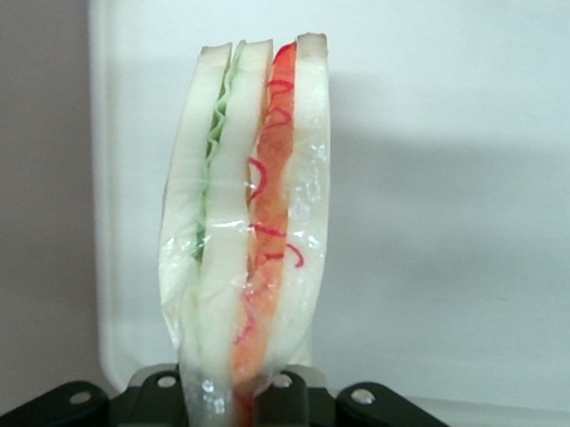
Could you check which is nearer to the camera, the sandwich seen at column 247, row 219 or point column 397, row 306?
The sandwich seen at column 247, row 219.

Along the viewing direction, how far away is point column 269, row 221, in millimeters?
131 mm.

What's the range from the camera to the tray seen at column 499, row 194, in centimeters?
26.6 cm.

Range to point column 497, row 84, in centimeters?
24.7 cm.

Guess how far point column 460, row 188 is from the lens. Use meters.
0.265 m.

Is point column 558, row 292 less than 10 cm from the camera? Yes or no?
No.

